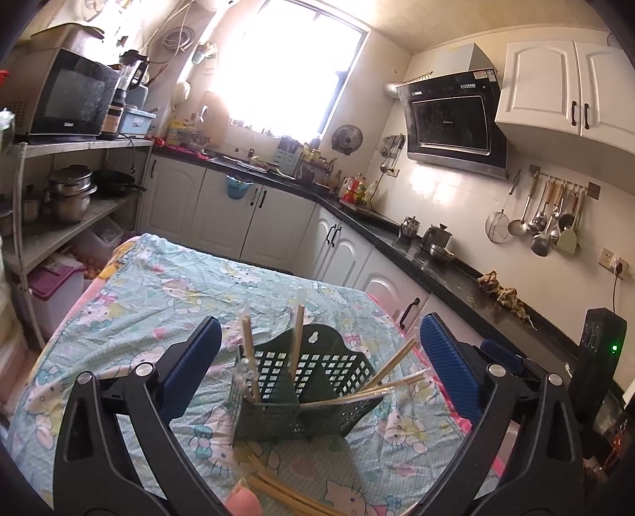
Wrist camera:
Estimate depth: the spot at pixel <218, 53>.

Approximately 1.436m.

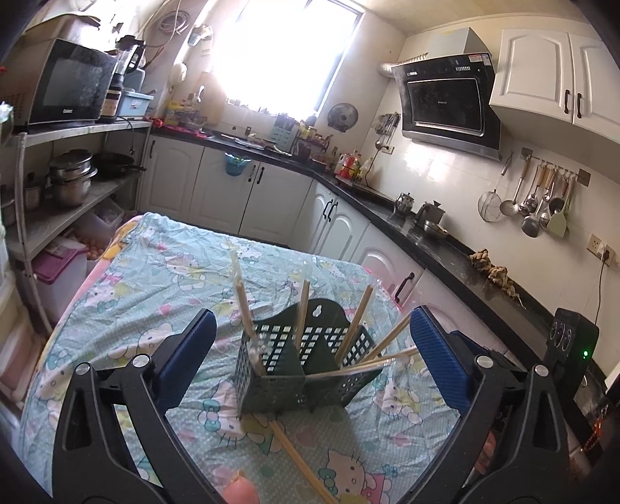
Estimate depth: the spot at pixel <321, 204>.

Approximately 1.525m.

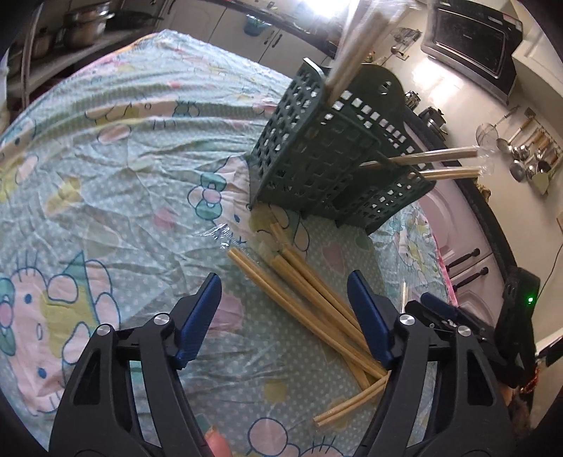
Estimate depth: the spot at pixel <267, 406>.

Approximately 0.099m.

